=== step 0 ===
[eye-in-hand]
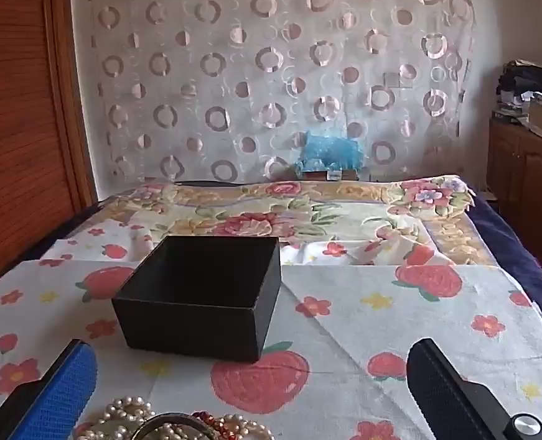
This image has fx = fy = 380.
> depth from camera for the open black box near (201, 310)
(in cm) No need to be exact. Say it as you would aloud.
Twenty-nine centimetres.
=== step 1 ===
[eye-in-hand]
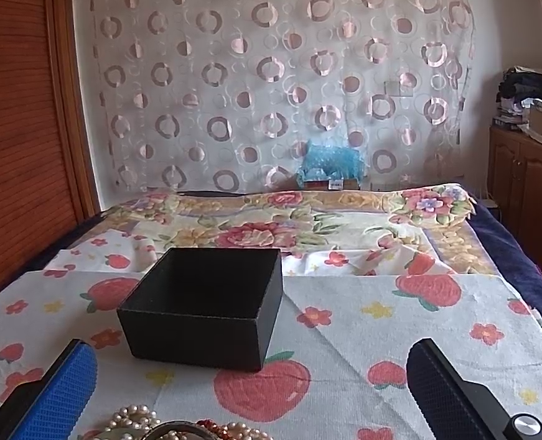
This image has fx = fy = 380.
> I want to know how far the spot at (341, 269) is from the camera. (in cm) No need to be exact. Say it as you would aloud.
One hundred one centimetres.
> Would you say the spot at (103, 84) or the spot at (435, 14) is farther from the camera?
The spot at (103, 84).
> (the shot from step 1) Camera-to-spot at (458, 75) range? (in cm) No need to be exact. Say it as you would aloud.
One hundred eighty-nine centimetres.
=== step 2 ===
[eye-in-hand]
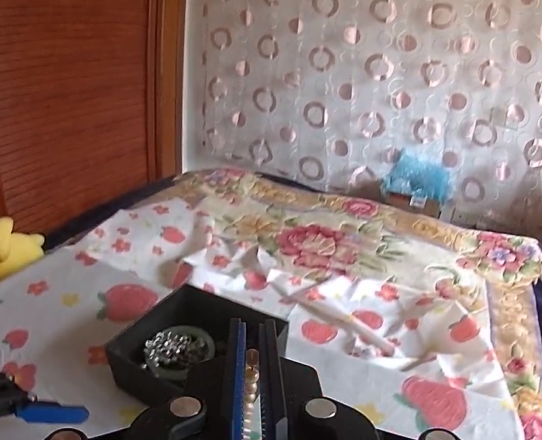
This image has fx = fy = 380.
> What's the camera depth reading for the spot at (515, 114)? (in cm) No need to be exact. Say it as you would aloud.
One hundred sixty-five centimetres.
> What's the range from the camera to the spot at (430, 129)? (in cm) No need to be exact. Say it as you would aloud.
One hundred ninety-two centimetres.
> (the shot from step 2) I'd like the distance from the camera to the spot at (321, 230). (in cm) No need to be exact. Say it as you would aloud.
One hundred thirty-one centimetres.
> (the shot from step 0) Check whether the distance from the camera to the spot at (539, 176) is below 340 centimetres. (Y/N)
Y.
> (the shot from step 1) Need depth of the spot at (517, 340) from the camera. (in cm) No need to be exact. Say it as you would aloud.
Thirty centimetres.
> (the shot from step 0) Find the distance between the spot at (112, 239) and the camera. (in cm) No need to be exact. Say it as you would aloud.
One hundred twelve centimetres.
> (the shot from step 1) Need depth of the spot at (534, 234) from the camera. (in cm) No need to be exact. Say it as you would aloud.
One hundred fifty-five centimetres.
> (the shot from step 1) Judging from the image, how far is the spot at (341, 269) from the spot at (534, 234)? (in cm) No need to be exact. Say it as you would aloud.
One hundred twenty-three centimetres.
